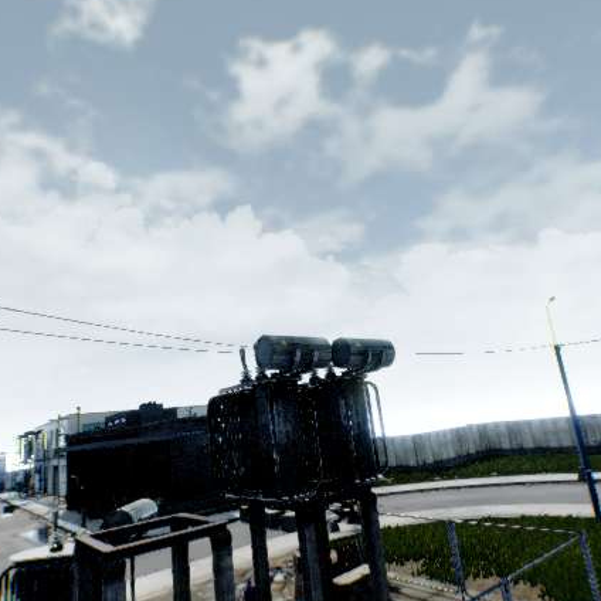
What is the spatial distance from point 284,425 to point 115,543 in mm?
5210

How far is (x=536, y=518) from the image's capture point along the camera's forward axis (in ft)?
65.5

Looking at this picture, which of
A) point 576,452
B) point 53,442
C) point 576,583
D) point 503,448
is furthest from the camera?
point 53,442

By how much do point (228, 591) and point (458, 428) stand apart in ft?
140

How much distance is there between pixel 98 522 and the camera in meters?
34.0

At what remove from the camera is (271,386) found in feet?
35.3

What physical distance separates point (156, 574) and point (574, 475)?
2778 cm

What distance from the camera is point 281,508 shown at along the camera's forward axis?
11.0 meters

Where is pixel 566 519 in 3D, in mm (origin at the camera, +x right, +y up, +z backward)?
(11632, -9740, -19596)

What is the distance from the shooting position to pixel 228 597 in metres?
8.74

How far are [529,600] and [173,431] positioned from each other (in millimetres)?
28407

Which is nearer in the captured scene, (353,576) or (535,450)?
(353,576)

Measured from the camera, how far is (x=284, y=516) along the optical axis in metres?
25.0

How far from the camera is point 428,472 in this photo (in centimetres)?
3928

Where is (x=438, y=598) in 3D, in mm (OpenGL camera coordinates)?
(4078, -8933, -13090)

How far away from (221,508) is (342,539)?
16055mm

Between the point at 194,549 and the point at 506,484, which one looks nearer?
the point at 194,549

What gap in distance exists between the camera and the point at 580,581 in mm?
12358

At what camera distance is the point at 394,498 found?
31117mm

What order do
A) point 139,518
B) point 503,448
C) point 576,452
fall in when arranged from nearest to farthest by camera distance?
point 139,518 < point 576,452 < point 503,448

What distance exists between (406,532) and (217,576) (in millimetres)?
13827

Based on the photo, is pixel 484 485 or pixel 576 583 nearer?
pixel 576 583

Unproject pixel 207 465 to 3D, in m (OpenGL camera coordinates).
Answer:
(-7.65, -13.73, -36.37)
